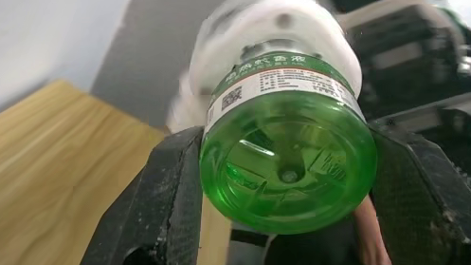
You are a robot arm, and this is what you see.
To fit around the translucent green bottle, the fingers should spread 0.04 meters.
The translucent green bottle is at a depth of 0.09 meters.
